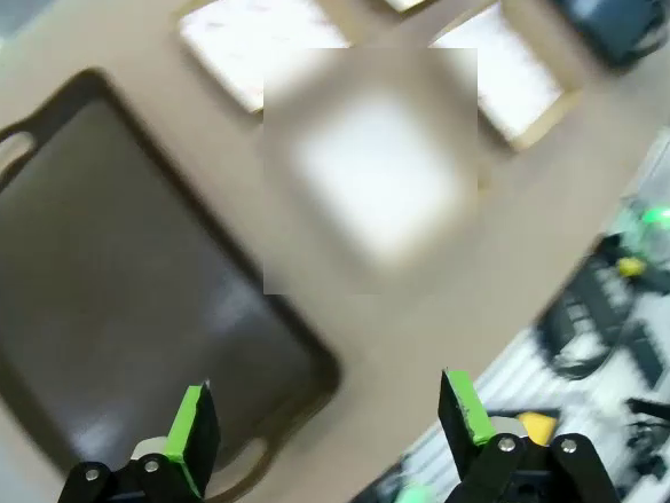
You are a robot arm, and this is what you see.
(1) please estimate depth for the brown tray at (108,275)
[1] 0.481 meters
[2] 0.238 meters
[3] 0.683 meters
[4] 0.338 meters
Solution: 4
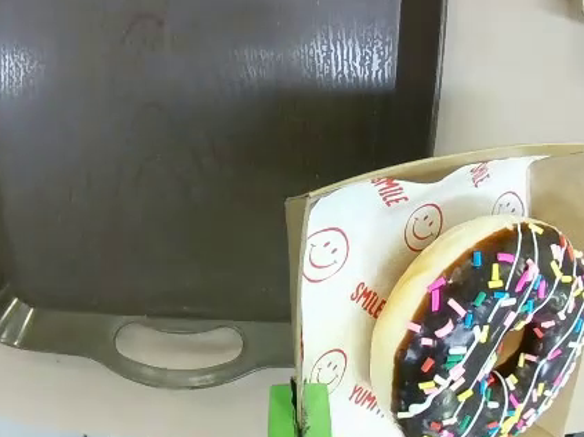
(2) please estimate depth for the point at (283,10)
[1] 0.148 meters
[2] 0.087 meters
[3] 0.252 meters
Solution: 3
